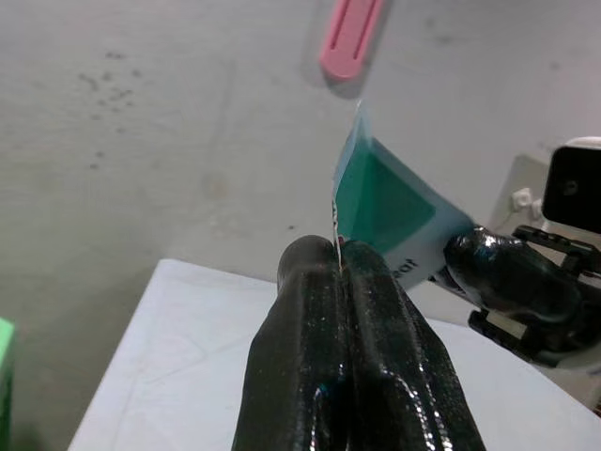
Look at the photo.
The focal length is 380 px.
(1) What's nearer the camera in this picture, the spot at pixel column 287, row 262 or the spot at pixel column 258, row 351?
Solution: the spot at pixel column 258, row 351
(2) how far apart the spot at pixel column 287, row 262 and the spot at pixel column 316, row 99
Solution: 26.1 inches
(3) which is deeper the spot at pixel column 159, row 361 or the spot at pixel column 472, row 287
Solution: the spot at pixel column 159, row 361
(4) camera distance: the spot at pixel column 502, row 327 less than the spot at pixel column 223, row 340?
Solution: yes
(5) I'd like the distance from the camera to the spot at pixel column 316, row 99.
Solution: 27.8 inches
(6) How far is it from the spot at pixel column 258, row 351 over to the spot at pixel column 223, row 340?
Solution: 17.6 inches
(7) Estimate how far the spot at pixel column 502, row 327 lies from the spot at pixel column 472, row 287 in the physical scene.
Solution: 2.1 inches
